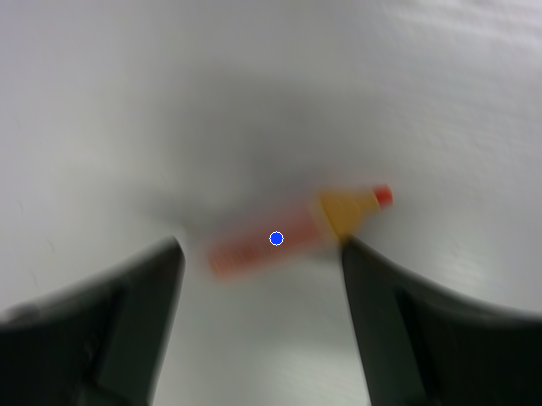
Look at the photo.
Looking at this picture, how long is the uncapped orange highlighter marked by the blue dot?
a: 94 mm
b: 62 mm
a
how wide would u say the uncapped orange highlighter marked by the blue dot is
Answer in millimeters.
24 mm
